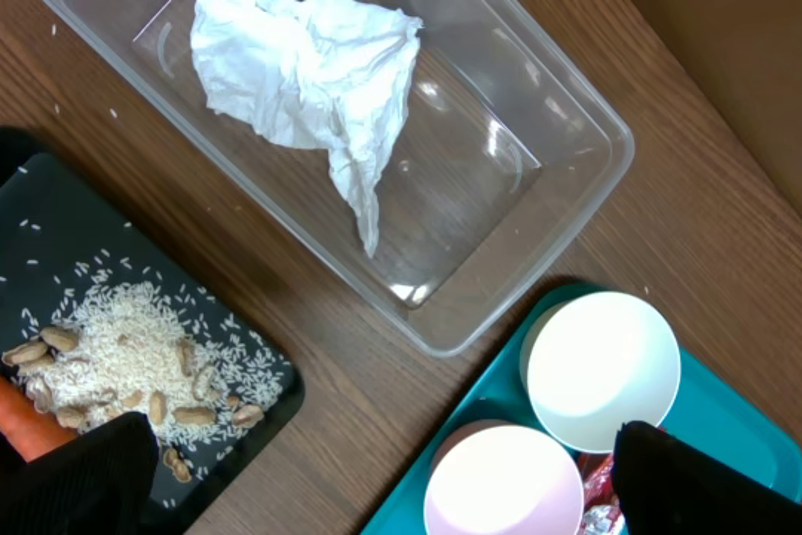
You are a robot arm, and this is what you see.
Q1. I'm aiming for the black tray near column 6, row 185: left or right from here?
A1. The answer is left.

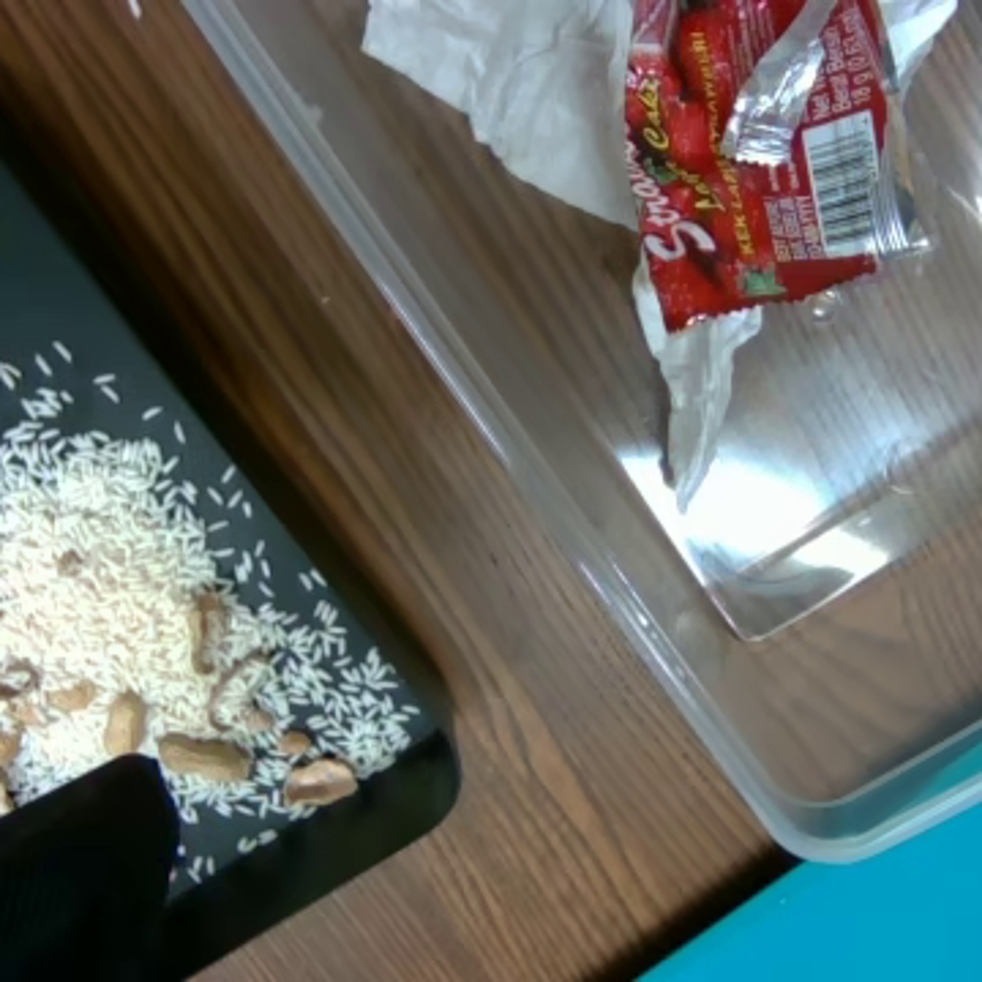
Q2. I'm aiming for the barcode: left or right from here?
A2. The answer is right.

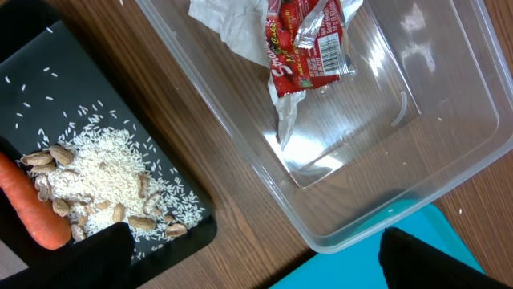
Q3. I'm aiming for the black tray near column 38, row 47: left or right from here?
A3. The answer is left.

